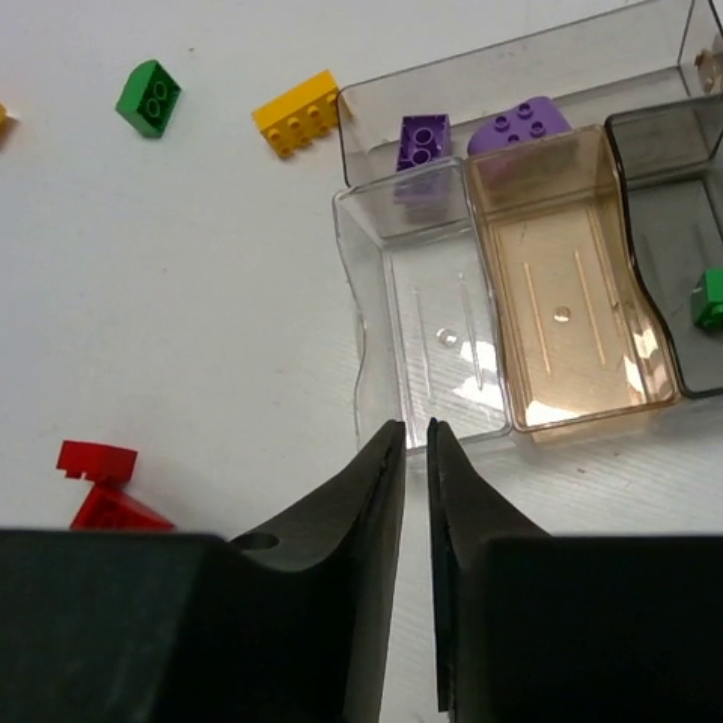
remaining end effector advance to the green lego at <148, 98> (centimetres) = 36.8
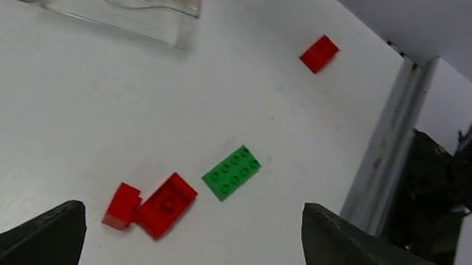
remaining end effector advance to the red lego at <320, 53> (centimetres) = 37.1
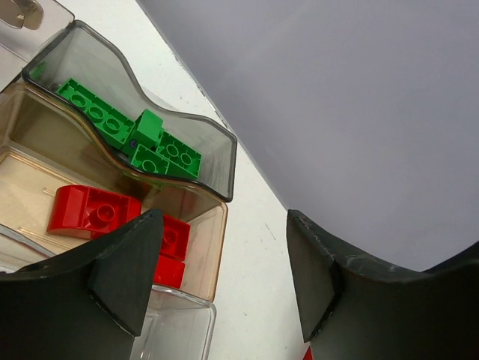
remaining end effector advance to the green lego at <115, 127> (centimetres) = 12.1
